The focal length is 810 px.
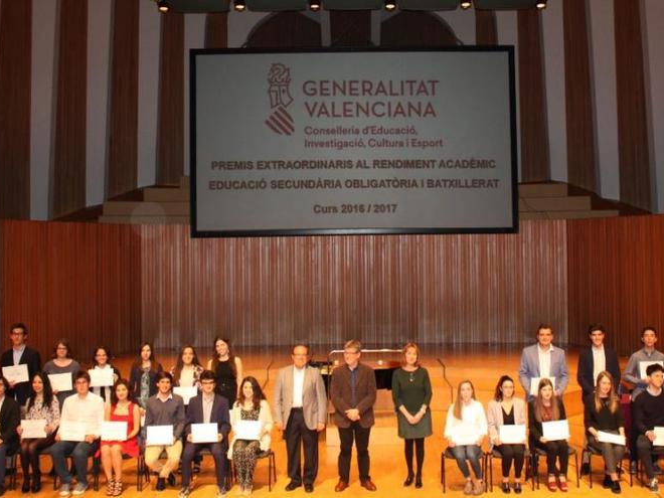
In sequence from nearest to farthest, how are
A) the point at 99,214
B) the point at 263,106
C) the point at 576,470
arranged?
the point at 576,470 < the point at 263,106 < the point at 99,214

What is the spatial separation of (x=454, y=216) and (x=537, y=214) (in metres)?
3.08

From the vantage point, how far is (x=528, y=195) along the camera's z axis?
12.9m

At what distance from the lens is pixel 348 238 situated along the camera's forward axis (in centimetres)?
1293

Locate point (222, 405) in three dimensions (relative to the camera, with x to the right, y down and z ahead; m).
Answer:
(-0.86, 1.24, 6.44)

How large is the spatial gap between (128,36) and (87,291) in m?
4.21

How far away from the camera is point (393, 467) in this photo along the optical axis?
705cm

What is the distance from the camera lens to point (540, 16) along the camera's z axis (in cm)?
1313

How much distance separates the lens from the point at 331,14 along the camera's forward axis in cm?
1461

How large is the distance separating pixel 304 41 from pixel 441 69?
5.06 m

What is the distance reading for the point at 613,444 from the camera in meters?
6.23

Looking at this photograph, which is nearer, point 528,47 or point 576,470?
point 576,470

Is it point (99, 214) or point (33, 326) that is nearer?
point (33, 326)

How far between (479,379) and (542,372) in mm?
2872

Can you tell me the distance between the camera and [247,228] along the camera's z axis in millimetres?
10270

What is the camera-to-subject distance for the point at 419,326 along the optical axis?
42.2 ft

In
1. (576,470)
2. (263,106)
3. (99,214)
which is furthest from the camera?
(99,214)

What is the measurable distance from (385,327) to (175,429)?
673cm

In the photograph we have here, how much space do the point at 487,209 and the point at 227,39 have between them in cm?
599

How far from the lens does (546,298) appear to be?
12713 mm

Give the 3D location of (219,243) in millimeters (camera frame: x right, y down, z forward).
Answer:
(-1782, -80, 12983)

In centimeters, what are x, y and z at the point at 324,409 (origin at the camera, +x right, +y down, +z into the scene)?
(-6, 129, 653)

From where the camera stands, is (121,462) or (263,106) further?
(263,106)
